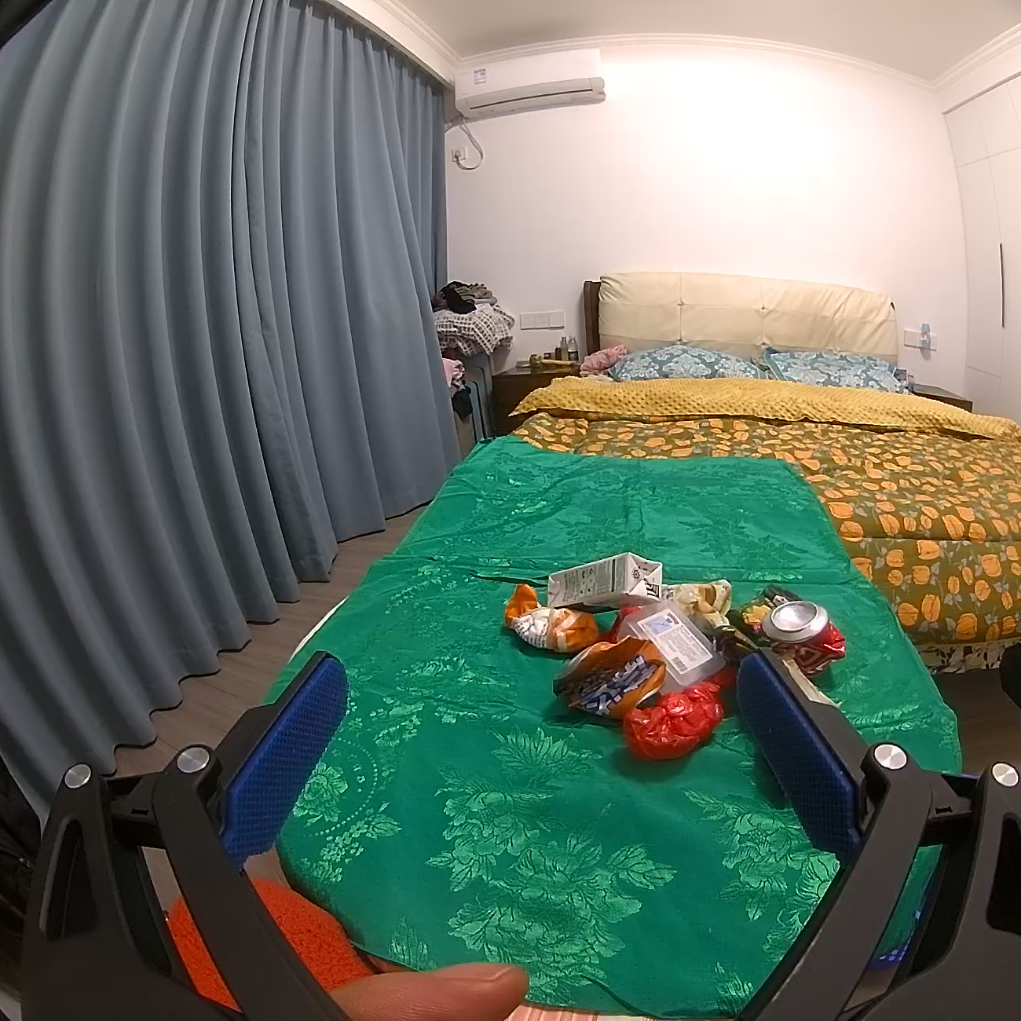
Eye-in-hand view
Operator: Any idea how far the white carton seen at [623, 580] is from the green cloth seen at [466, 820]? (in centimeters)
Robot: 24.1 cm.
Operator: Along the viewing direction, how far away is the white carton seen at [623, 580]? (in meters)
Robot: 0.421 m.
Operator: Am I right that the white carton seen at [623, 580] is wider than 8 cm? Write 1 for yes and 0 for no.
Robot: 0
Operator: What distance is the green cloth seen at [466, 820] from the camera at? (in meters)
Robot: 0.294 m.
